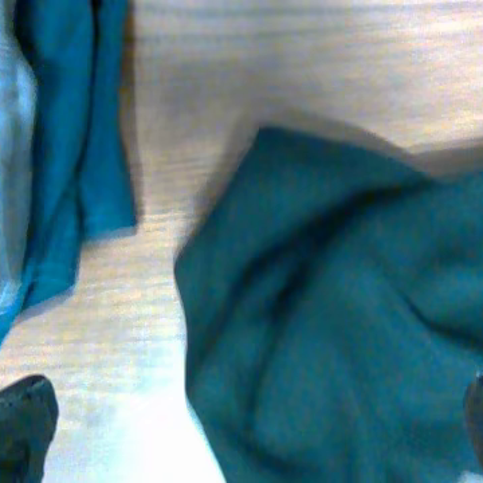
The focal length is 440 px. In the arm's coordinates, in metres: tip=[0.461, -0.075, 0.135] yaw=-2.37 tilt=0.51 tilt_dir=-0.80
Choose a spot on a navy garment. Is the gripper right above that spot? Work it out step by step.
Navy garment: pixel (380, 281)
Where the gripper would land: (259, 318)
Gap right in the image ≈ 0.065 m
Gap up in the image ≈ 0.021 m
Image right, in the arm's axes = (cos(yaw), sin(yaw)) = (cos(-2.37), sin(-2.37)) = (-0.717, -0.697)
Image up, in the arm's axes = (-sin(yaw), cos(yaw)) = (0.697, -0.717)
Move = gap right × image right + gap up × image up = 0.065 × (-0.717, -0.697) + 0.021 × (0.697, -0.717) = (-0.032, -0.060) m
New position = tip + move = (0.461, -0.075) + (-0.032, -0.060) = (0.429, -0.135) m
Distance to move = √((-0.032)² + (-0.060)²) = 0.068 m
Lined up (within 0.02 m)? 0.068 ≥ 0.02, so no
